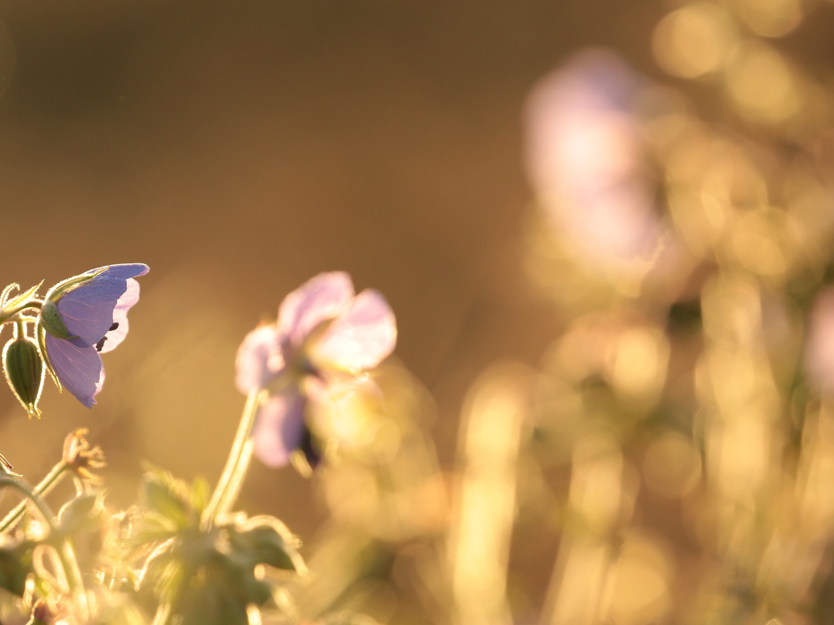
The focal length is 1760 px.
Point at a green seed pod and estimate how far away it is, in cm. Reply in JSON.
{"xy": [24, 372], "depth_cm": 25.4}
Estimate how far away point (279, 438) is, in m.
0.26
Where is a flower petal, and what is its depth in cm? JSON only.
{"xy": [96, 301], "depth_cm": 24.9}
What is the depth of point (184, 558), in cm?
21.8
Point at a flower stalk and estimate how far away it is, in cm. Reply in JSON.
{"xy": [235, 463], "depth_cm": 24.9}
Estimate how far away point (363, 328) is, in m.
0.28
